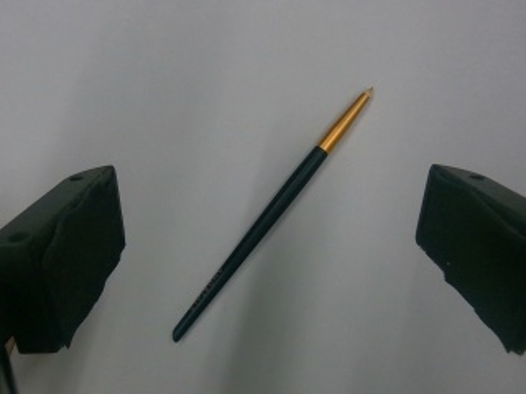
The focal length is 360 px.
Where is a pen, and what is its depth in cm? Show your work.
Pixel: (301, 176)
Edge pixels: (173, 339), (371, 87)
Size in the image = √((371 − 173)² + (339 − 87)²) = 320 px
True size ≈ 15.4 cm
Depth = focal length × true size ÷ size in the image = 360 × 15.4 ÷ 320 = 17.3 cm
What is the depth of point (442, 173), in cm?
8.7
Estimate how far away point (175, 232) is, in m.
0.17
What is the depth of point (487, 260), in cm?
7.3
